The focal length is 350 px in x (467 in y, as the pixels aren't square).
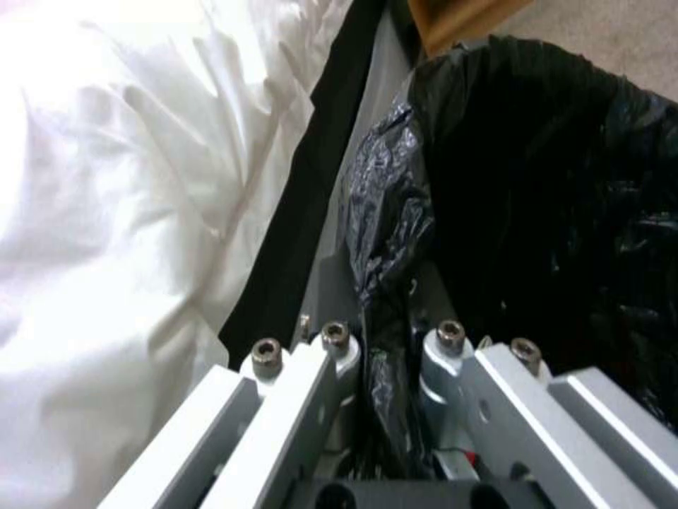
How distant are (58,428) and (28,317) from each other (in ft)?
0.18

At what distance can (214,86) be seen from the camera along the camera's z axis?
1.164 ft

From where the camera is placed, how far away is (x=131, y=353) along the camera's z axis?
0.23 metres

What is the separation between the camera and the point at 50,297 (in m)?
0.22

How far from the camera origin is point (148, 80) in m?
0.31

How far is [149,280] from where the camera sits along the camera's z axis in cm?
25.7

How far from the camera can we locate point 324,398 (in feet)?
0.28

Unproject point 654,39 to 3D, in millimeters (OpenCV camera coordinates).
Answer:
(580, -293, 622)

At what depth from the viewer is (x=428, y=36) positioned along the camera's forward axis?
1.09 meters

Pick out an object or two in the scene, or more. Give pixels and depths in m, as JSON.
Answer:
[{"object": "bin", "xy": [550, 176], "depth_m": 0.183}]

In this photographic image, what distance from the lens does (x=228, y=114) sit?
363 millimetres

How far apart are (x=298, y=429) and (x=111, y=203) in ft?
0.82

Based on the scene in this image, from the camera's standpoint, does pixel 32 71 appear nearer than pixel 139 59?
Yes

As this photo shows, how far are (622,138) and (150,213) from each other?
308 millimetres

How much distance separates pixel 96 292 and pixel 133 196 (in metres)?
0.06

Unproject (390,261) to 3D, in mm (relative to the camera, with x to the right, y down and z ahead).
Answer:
(17, 2, 110)

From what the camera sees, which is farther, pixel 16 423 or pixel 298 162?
pixel 298 162
